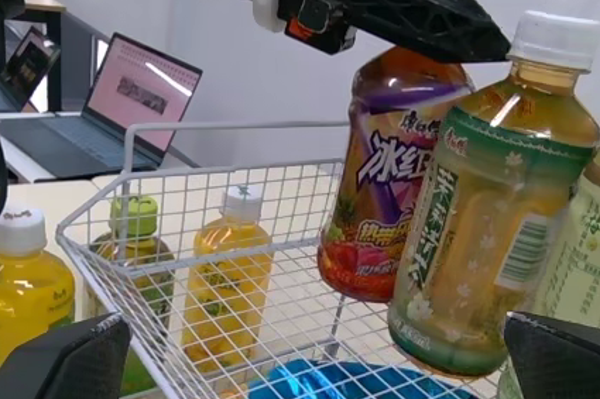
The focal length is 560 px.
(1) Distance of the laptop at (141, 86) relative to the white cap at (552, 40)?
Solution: 111.0 cm
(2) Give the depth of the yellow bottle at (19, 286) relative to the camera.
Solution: 33.5 cm
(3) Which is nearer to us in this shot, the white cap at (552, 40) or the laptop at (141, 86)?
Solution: The white cap
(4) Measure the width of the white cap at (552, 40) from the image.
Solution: 1.6 cm
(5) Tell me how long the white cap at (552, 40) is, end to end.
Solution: 2.7 cm
